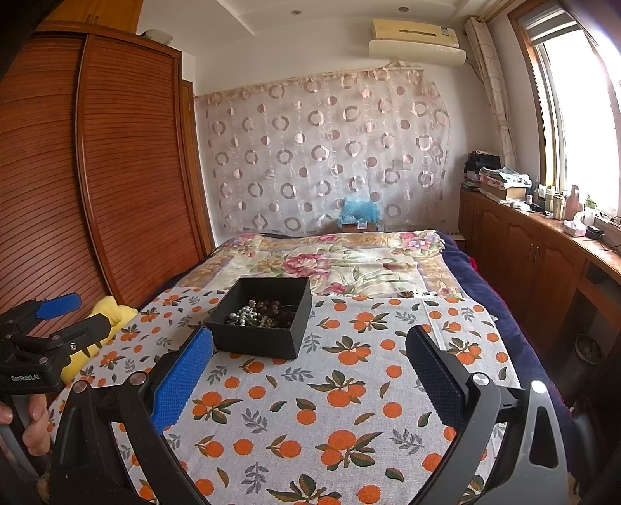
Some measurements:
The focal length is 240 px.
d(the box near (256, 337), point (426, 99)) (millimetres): 2229
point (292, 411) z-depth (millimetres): 229
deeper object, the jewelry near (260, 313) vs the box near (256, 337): jewelry
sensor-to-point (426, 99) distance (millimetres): 1531
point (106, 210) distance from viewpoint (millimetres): 704
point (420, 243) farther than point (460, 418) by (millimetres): 1225
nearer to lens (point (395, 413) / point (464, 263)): point (395, 413)
